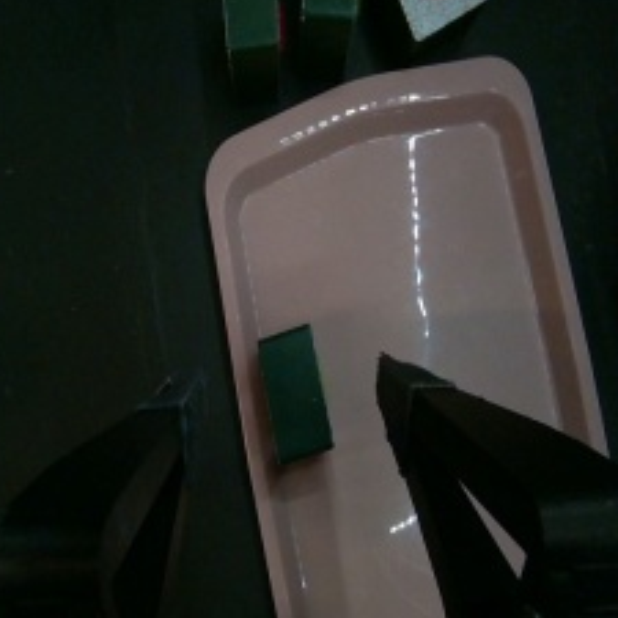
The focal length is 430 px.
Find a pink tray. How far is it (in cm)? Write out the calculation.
Location: (413, 215)
Edge pixels: (241, 411), (584, 346)
Apparent size = √((584 − 241)² + (411 − 346)²) = 349 px
Physical size ≈ 14.9 cm
Distance = focal length × physical size ÷ apparent size = 430 × 14.9 ÷ 349 = 18.4 cm
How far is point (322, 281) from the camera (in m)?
0.20
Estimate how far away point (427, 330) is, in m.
0.19
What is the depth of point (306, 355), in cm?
17.4
